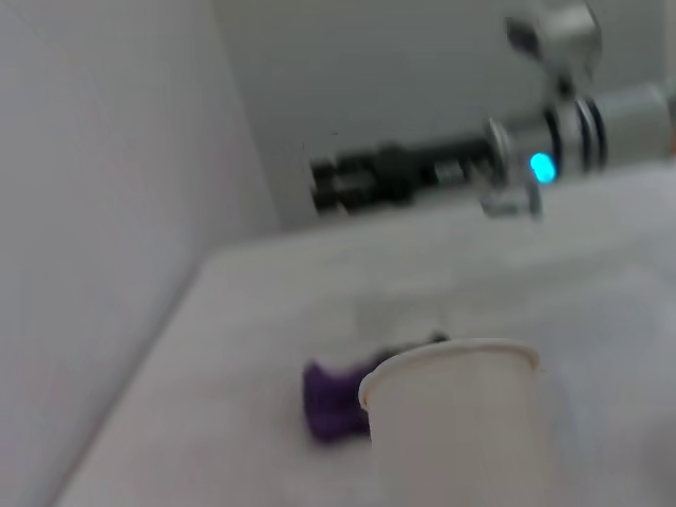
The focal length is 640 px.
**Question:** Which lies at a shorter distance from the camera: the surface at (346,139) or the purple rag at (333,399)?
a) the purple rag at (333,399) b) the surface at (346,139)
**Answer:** a

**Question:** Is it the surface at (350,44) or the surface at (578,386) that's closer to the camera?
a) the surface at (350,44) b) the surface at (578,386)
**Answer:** b

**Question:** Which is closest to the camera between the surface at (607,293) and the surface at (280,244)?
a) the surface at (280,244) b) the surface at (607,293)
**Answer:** b

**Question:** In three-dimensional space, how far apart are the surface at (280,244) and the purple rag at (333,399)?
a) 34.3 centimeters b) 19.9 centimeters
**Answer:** a

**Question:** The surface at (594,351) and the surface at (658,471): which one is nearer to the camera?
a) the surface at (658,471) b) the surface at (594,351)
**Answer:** a

